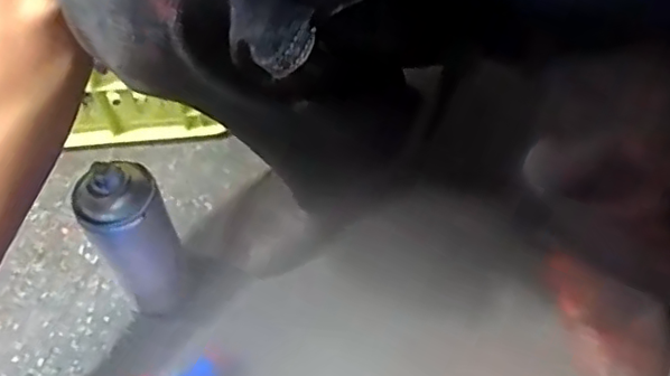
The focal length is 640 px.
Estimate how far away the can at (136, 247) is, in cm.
53.1
